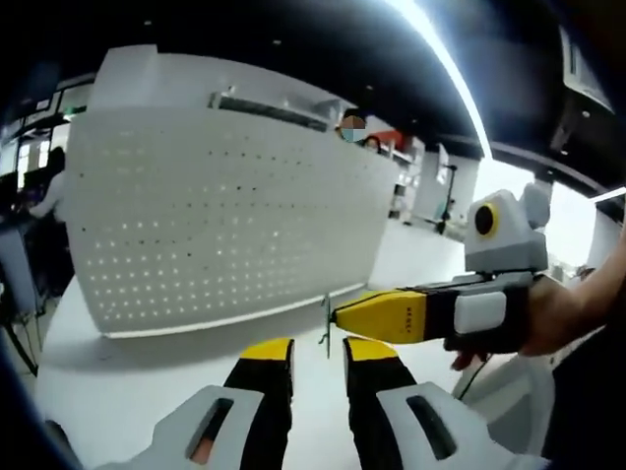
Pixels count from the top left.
**Question:** Length of the straight line joining the upright white perforated board at (219, 221) and the spot at (212, 162)? Tell me briefly.
**Answer:** It comes to 3.6 inches.

**Question:** Range to the upright white perforated board at (219, 221)? Tell me briefly.
**Answer:** Around 11.9 inches.

**Question:** Are the camera and the spot at (212, 162) separated by more than 8 inches?
**Answer:** Yes.

**Question:** Judging from the image, how far is the spot at (400, 82) from the spot at (191, 126)? Tell me briefly.
**Answer:** Best guess: 134.0 inches.

**Question:** What's the range from the camera to the spot at (284, 267)? Tell me briefly.
**Answer:** The camera is 16.1 inches from the spot at (284, 267).

